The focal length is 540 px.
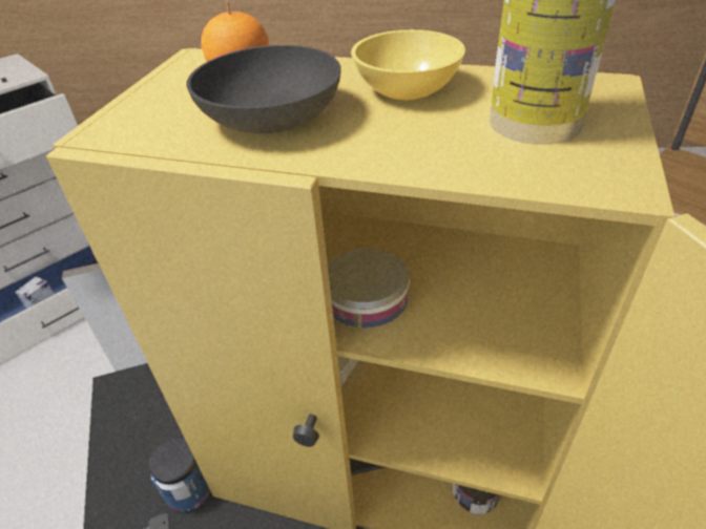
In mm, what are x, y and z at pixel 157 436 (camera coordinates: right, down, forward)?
(-318, 279, 872)

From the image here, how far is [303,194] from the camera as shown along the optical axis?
0.363 meters

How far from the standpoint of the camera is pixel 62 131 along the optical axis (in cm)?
178.8

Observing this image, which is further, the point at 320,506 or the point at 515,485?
the point at 320,506

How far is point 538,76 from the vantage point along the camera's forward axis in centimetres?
35.3

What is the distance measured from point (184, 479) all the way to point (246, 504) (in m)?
0.104

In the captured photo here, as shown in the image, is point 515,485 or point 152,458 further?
point 152,458

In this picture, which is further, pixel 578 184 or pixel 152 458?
pixel 152 458

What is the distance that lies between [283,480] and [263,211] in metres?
0.433

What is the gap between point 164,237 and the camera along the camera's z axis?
434 mm

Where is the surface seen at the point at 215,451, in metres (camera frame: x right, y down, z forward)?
(-0.174, 0.238, 0.683)

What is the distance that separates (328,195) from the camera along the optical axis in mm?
638

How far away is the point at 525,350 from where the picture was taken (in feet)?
1.586

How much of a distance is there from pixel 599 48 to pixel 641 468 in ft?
0.989

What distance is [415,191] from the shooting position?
354 millimetres

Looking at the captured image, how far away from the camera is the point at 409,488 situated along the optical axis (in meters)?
0.778

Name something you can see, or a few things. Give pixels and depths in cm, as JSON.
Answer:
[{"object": "can", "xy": [368, 288], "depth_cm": 50.3}, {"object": "bowl", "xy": [408, 58], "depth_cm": 47.9}, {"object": "jar", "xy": [178, 475], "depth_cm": 71.9}]

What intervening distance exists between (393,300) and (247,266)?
0.142 meters
